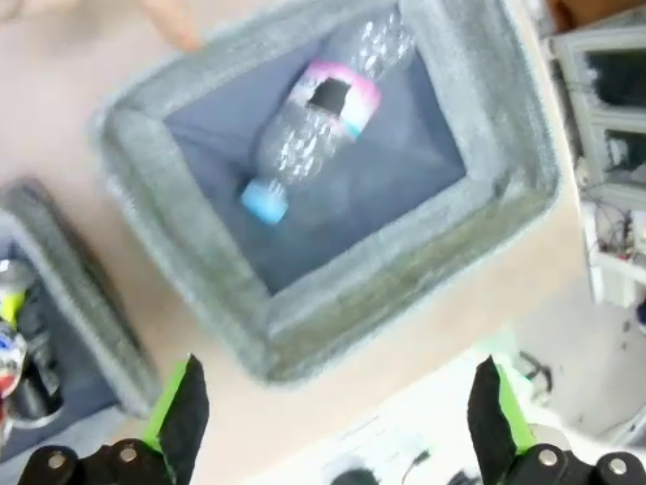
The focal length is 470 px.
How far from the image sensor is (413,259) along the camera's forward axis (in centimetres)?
38.5

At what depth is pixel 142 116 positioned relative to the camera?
29.6 centimetres

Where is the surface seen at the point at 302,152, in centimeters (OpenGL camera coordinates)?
(-1.3, 5.8, -30.3)

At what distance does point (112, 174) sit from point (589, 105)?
1.554 meters

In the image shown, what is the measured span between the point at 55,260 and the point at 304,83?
198 mm

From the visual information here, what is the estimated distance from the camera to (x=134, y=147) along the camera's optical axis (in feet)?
0.974

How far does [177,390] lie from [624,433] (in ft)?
10.076

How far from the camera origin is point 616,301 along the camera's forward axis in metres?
1.743

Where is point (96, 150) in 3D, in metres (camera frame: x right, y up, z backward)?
(-0.117, 0.048, -0.224)

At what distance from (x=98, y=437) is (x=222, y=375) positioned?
12.4 centimetres

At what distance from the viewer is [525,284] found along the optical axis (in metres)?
0.472

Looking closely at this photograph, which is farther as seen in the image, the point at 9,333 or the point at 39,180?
the point at 39,180

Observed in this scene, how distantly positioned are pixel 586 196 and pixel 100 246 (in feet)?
5.777

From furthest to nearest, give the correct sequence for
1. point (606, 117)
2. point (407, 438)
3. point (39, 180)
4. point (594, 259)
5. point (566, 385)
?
point (566, 385)
point (594, 259)
point (606, 117)
point (407, 438)
point (39, 180)

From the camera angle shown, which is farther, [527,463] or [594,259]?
[594,259]

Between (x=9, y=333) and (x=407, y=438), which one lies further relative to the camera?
(x=407, y=438)

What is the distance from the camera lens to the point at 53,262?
25.0 cm

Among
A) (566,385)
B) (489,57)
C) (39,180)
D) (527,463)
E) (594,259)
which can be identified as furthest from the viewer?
(566,385)

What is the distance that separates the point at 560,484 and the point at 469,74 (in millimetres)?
347

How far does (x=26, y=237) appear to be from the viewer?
8.91 inches

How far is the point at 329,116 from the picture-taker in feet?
0.974

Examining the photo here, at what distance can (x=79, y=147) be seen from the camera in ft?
0.975

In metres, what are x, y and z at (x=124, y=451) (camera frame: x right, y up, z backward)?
(-0.046, -0.048, -0.095)
